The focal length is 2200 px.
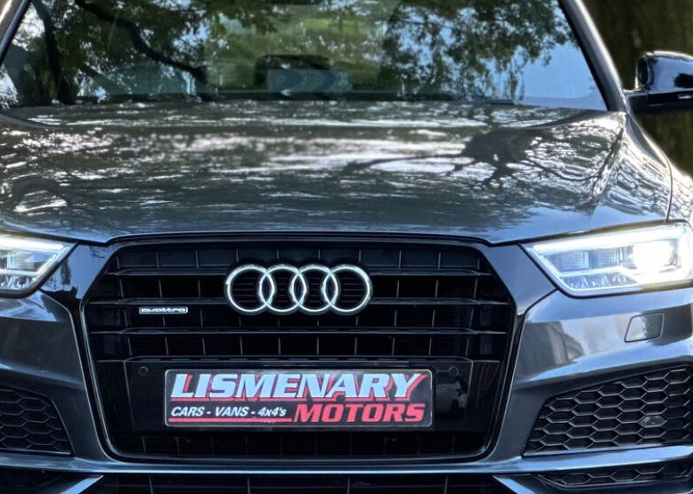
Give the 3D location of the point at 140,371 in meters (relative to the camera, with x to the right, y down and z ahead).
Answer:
(-0.49, 0.30, 5.24)

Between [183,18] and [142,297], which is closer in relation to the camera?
[142,297]

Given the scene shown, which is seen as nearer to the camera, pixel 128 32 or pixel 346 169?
pixel 346 169

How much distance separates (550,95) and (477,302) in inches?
56.6

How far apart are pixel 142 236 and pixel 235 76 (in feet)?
4.74

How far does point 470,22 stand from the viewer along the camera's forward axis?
686 cm

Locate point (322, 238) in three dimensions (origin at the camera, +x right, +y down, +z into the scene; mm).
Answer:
(-56, -19, 5213)

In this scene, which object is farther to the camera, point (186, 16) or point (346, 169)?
point (186, 16)

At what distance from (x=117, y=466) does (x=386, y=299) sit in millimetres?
764

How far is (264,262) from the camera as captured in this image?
522 cm

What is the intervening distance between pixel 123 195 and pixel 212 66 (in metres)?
1.29

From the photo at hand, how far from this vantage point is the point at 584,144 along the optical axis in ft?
19.6

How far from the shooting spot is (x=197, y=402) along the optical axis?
5.22m

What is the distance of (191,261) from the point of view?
523 cm

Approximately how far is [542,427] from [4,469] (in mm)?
1315

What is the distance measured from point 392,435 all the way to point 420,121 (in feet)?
3.93

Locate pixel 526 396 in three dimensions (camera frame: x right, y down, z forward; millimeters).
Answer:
(434, 360, 5281)

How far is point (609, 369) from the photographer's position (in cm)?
534

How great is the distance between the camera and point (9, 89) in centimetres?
654

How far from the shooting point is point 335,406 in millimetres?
5220

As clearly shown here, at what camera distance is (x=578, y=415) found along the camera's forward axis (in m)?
5.36
